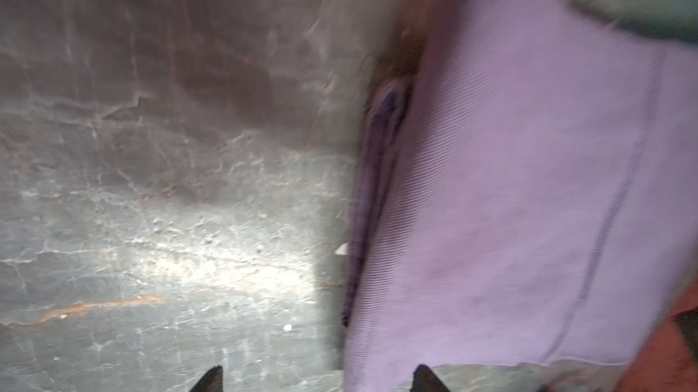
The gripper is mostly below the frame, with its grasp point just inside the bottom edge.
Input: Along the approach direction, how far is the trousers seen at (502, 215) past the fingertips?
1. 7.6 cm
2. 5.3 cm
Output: 1
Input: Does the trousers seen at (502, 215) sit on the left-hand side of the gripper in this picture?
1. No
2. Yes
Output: 1
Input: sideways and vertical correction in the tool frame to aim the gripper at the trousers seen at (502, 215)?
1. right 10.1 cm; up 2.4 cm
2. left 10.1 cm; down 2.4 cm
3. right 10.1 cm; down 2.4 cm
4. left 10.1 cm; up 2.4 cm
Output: 1
